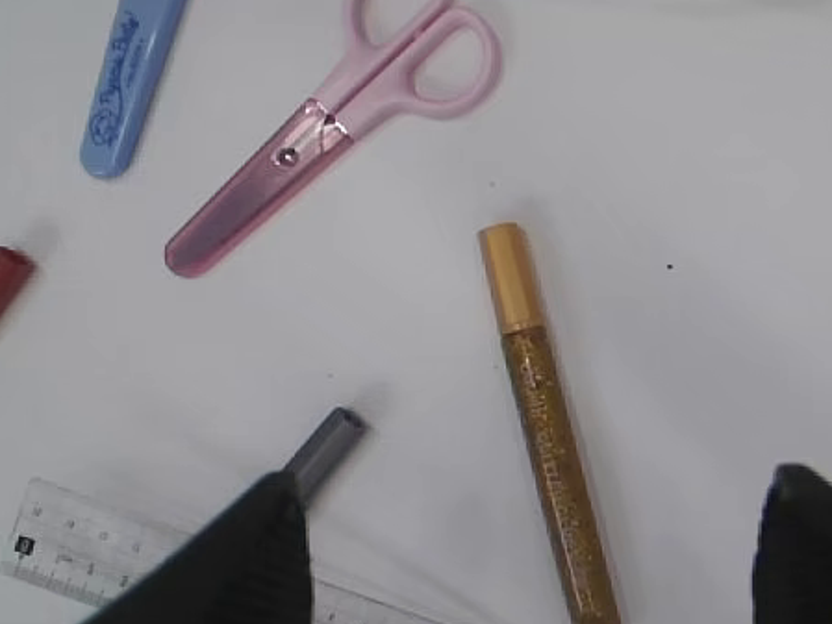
State the up/down offset of the blue scissors @ x=147, y=28 from the gripper's pointing line in the gripper's frame. (in cm) Answer: Up by 3.4 cm
Compute the distance from the fingertips to the gold pen @ x=554, y=454. (in cm) Answer: Approx. 14.2 cm
Side offset from my fingertips to the blue scissors @ x=147, y=28 in cm? Answer: Left by 11.3 cm
How much approach distance remains between the fingertips and the blue scissors @ x=147, y=28 in cm? Answer: Approx. 19.5 cm
how far forward along the tool axis is the pink scissors @ x=369, y=87 relative to the finger tips
(in cm) Answer: Approx. 18.2 cm
Which way is the pink scissors @ x=369, y=87, left or right of the gripper jaws? Answer: Left
